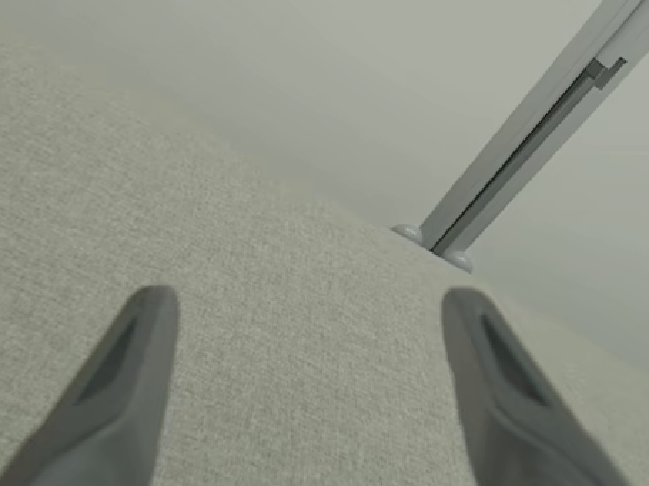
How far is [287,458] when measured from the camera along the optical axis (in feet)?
0.84

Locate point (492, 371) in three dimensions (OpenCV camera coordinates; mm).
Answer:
(20, 16, 84)

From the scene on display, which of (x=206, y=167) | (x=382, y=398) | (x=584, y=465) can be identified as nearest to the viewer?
(x=584, y=465)

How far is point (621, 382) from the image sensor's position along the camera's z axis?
1.556ft

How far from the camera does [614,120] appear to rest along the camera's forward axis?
707 mm

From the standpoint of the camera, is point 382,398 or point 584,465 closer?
point 584,465

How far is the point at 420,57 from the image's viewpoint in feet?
2.25

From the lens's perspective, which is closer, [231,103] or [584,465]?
[584,465]

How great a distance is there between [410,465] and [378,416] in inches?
0.95

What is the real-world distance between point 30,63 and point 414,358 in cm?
26.0

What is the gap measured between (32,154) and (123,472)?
265 mm

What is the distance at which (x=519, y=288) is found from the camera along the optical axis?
2.695 ft

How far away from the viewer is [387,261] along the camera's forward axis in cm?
42.0

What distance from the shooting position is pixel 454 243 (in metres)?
0.80

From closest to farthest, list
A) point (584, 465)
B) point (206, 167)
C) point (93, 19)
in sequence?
point (584, 465) → point (206, 167) → point (93, 19)

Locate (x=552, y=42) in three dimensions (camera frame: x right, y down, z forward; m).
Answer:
(0.217, -0.190, 0.670)

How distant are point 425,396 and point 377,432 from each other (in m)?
0.04

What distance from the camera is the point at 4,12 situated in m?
0.69

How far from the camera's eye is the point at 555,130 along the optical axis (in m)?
0.72

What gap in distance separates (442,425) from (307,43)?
46.8cm

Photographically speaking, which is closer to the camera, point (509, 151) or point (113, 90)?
point (113, 90)

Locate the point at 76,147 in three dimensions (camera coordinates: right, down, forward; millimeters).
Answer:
(-119, -45, 340)

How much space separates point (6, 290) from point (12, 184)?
2.40 inches
